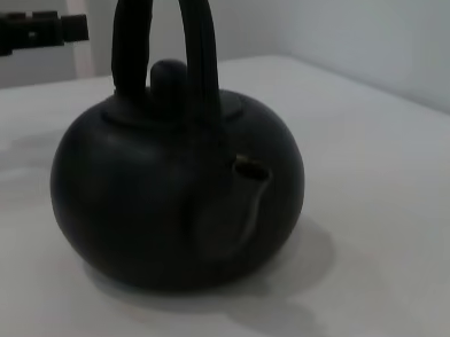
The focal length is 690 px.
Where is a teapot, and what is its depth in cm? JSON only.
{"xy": [178, 180], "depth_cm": 31.7}
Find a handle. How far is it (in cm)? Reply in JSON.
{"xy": [124, 60], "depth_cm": 38.6}
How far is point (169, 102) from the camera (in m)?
0.347
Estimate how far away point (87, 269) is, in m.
0.389
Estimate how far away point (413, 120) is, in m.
0.611
